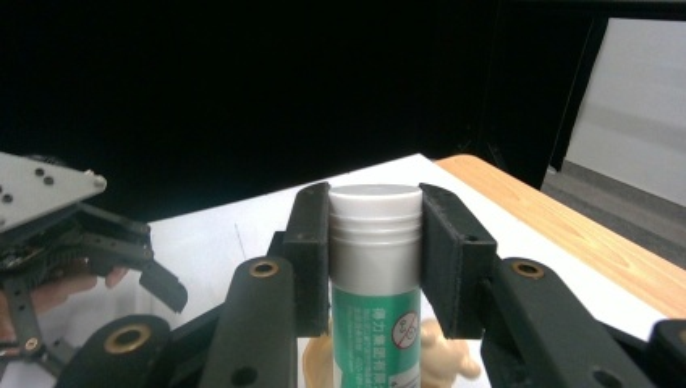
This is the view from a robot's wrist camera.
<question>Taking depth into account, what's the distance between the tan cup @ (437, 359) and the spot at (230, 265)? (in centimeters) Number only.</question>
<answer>25.7</answer>
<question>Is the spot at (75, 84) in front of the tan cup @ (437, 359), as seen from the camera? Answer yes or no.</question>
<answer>No.</answer>
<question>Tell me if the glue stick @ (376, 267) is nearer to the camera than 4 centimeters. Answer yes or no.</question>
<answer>No.</answer>
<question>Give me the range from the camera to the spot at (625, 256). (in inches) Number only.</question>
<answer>14.4</answer>
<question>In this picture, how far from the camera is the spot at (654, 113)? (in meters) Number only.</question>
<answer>1.278</answer>
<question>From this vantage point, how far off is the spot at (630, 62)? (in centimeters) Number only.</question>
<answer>129.4</answer>
